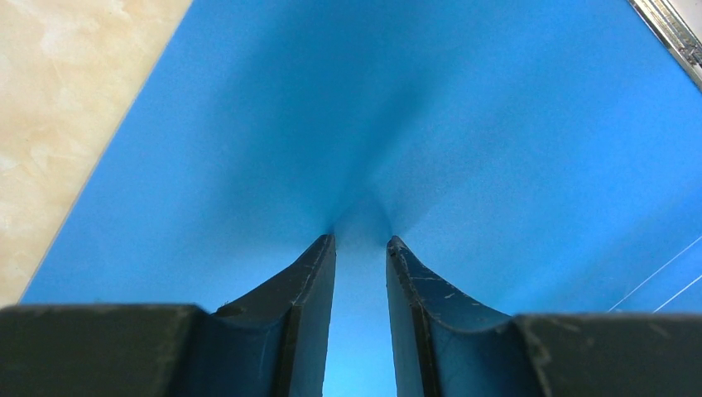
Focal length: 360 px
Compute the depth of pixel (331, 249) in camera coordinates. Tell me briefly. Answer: Approximately 13.3 cm.
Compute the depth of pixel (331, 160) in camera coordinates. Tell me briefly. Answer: Approximately 13.5 cm.
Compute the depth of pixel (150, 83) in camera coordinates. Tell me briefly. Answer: Approximately 11.7 cm.
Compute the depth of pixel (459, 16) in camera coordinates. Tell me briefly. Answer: Approximately 11.8 cm.
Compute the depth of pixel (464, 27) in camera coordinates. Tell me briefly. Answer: Approximately 11.9 cm.
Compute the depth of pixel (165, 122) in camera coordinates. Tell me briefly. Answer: Approximately 12.2 cm.
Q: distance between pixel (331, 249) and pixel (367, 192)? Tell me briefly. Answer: 2.7 cm
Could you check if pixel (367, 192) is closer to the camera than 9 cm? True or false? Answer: False
